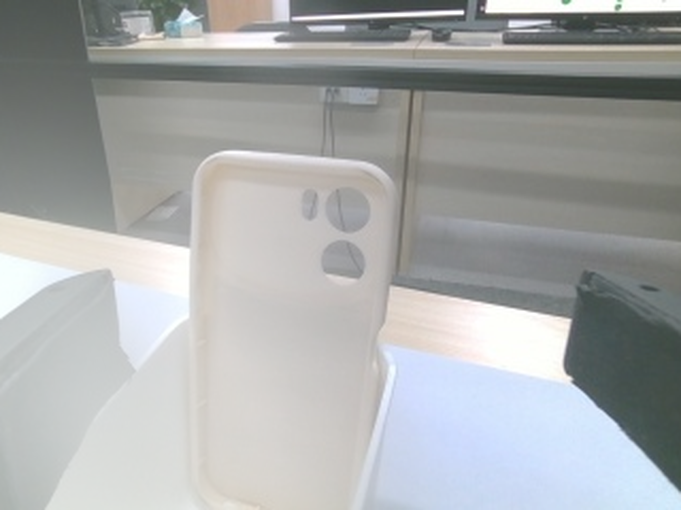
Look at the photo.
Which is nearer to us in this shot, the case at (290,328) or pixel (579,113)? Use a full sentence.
Looking at the case at (290,328) and pixel (579,113), what sits nearer the lens is the case at (290,328).
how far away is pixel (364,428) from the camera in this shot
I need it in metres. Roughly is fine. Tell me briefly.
From the lens, pixel (364,428) is about 0.19 meters away.
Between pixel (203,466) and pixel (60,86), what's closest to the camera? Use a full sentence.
In the comparison between pixel (203,466) and pixel (60,86), the closer to the camera is pixel (203,466).
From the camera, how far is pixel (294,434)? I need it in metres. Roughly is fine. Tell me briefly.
Pixel (294,434) has a depth from the camera of 0.21 meters.
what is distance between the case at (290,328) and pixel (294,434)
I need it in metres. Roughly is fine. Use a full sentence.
The Euclidean distance from the case at (290,328) to pixel (294,434) measures 0.05 meters.
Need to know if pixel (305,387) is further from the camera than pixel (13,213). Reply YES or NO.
NO
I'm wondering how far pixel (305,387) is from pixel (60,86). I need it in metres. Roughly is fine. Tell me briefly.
Straight-line distance, pixel (60,86) to pixel (305,387): 1.33 meters.
